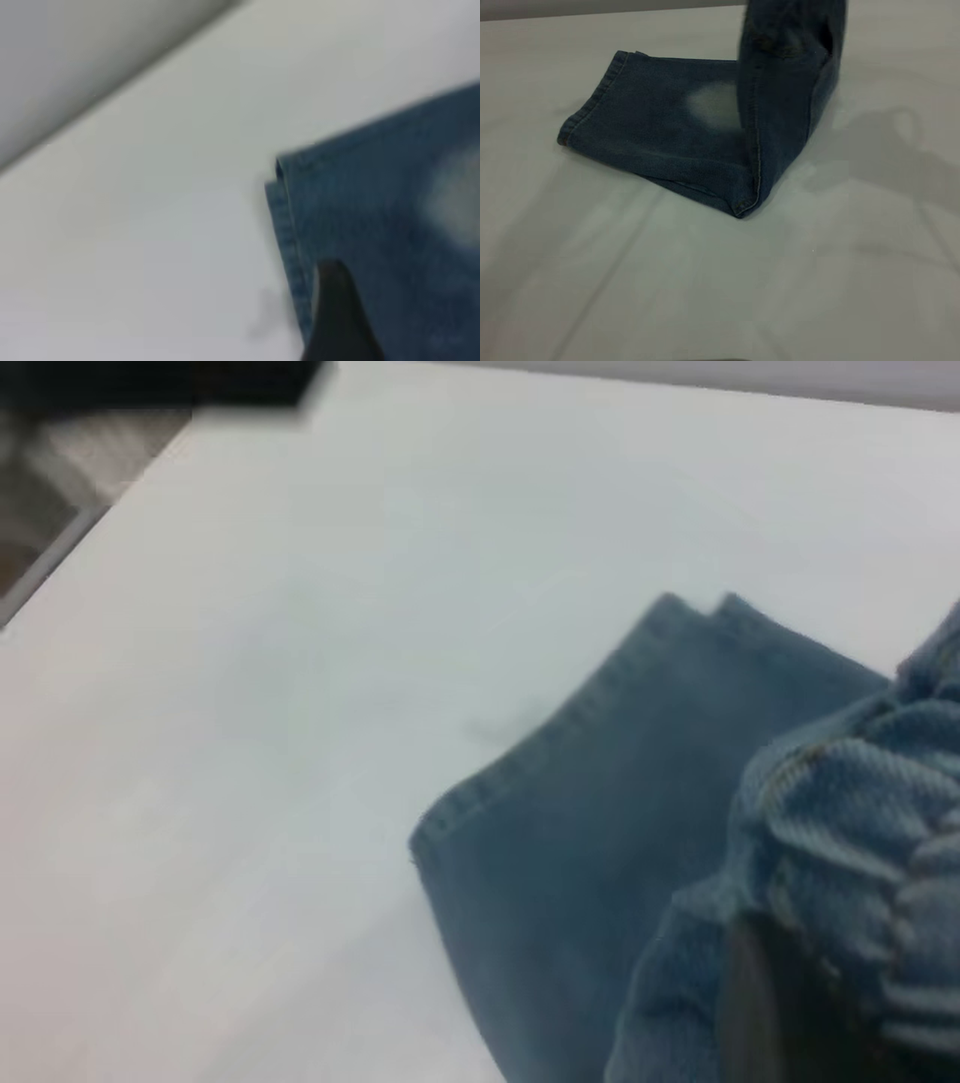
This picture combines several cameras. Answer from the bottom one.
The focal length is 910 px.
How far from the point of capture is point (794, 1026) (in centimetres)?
9.3

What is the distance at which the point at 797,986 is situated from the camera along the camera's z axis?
0.332ft

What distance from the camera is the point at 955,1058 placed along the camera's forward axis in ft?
0.347

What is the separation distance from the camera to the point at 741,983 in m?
0.112

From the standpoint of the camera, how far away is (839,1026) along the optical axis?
94 millimetres
